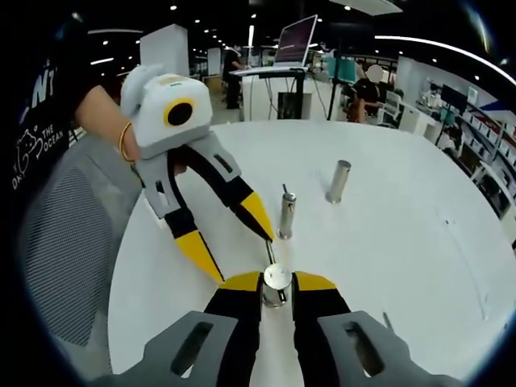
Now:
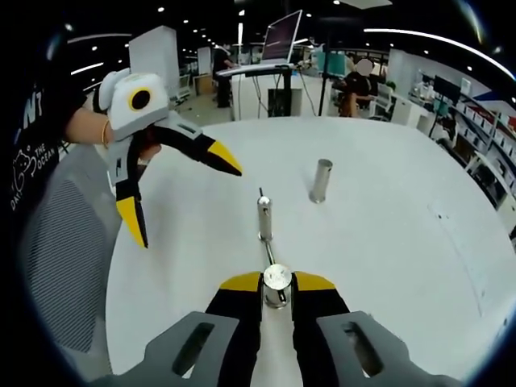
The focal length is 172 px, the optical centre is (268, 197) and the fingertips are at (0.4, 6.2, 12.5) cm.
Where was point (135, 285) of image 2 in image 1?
[139, 281]
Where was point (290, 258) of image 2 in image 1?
[304, 256]
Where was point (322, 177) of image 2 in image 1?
[340, 178]
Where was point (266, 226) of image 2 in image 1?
[287, 223]
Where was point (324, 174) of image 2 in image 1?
[343, 175]
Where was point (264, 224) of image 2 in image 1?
[285, 221]
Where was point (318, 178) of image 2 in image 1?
[337, 178]
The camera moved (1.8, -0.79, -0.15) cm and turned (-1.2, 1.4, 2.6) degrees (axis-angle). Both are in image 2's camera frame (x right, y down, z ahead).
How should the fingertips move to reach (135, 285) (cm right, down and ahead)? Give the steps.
In image 1: (139, 281)
Lens distortion: too large to triangulate
Depth by eye ≈ 14.4 cm
Right of the camera ≈ -16.9 cm
Down from the camera ≈ 11.1 cm
Offset = (right, down, depth) − fingertips = (-16.9, 11.1, 14.4) − (0.4, 6.2, 12.5) = (-17.3, 4.9, 1.9) cm
Between the fingers? no
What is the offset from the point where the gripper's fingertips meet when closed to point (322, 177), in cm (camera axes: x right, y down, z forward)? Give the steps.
In image 1: (340, 178)
Lens distortion: too large to triangulate
Depth by eye ≈ 21.6 cm
Right of the camera ≈ 7.0 cm
Down from the camera ≈ -2.5 cm
Offset = (right, down, depth) − fingertips = (7.0, -2.5, 21.6) − (0.4, 6.2, 12.5) = (6.6, -8.7, 9.1) cm
Between the fingers? no
